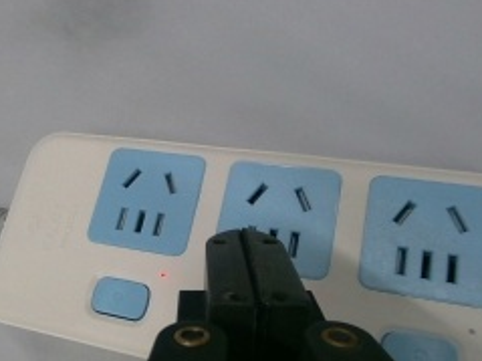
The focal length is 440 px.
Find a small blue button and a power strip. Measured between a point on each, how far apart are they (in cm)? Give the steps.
Small blue button: at (119, 297), depth ≈ 13.3 cm
Power strip: at (422, 247), depth ≈ 11.9 cm
Offset in the image plane ≈ 8.6 cm
Depth offset = 13.3 − 11.9 = 1.4 cm
Distance = √(offset in the image plane² + depth offset²) = √(8.6² + 1.4²) = 8.7 cm
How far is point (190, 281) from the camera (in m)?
0.130
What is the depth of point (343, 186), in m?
0.129
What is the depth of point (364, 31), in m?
0.176
